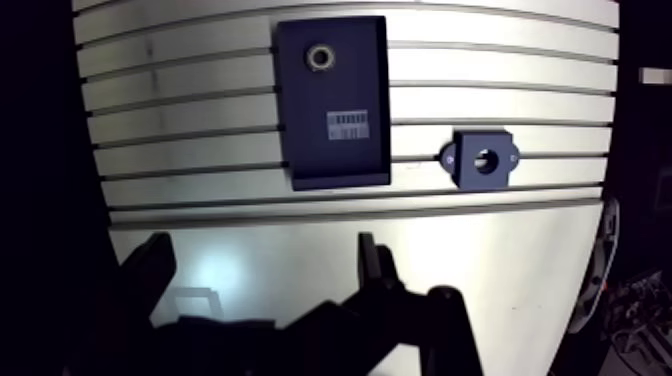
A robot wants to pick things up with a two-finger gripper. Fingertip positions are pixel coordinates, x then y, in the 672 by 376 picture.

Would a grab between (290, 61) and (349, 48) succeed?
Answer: Yes

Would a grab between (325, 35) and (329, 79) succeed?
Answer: Yes

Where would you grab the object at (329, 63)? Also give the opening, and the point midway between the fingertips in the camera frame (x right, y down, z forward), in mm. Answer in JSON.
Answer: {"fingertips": [[302, 46], [340, 70]], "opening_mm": 55, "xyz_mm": [-13, -168, 438]}

